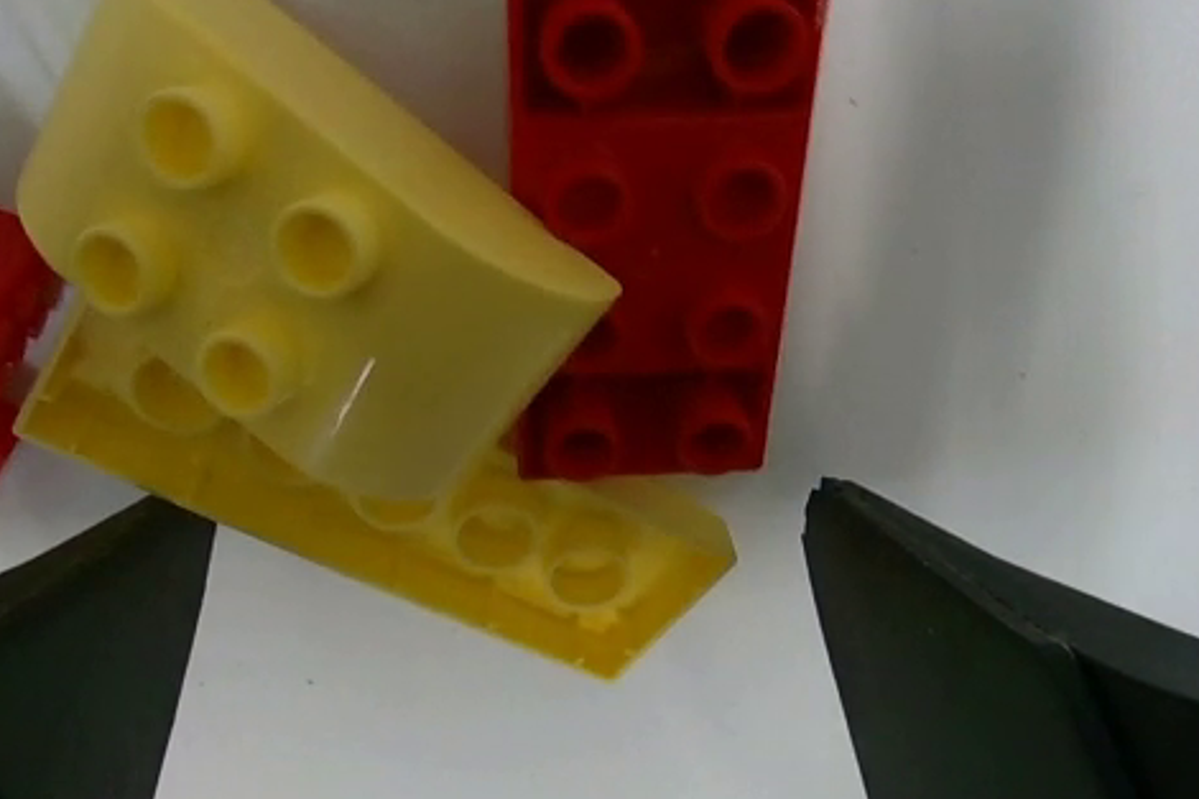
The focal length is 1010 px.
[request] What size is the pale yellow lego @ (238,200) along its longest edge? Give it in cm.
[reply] Approximately 5.8cm.
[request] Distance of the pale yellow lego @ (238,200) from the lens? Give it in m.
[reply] It's about 0.099m away.
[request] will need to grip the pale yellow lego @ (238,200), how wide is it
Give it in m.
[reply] Around 0.036m across.
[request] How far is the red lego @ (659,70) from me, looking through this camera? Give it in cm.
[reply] Roughly 10.2cm from the viewpoint.
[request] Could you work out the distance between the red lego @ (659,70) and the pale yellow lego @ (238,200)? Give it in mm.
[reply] 44mm or so.
